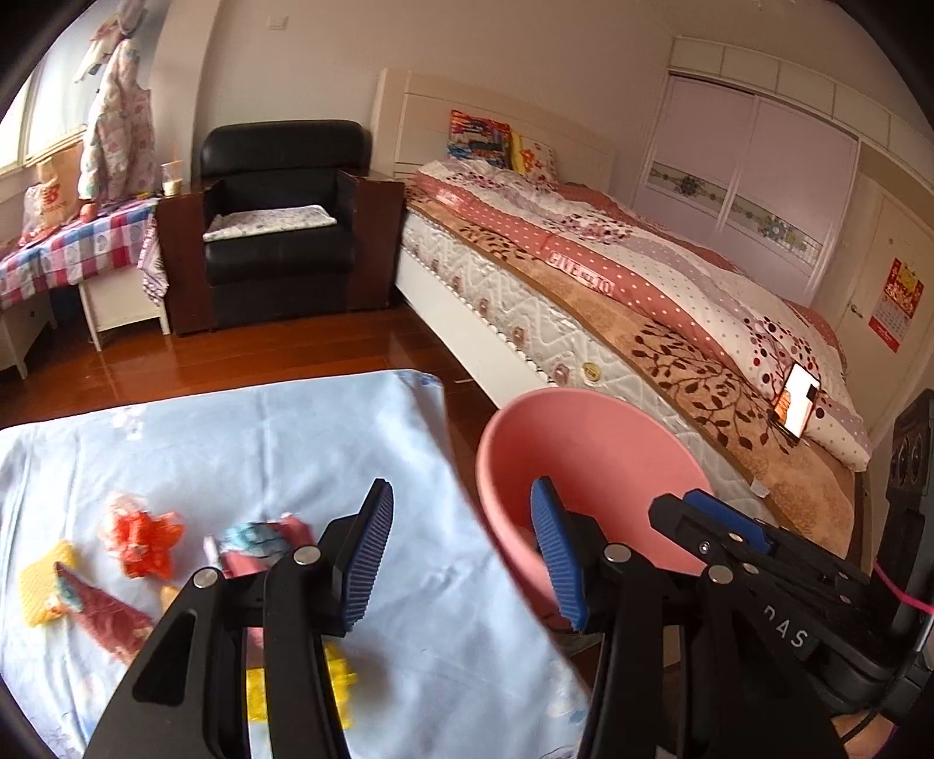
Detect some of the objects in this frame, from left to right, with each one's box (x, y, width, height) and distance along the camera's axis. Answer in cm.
black leather armchair: [201, 120, 202, 208]; 122.6 cm
red snack wrapper: [204, 513, 111, 148]; 15.9 cm
bed: [371, 69, 497, 486]; 83.4 cm
patterned pillow: [448, 109, 63, 60]; 157.1 cm
pink plastic basin: [476, 388, 234, 229]; 38.0 cm
patterned pillow: [512, 133, 44, 50]; 173.9 cm

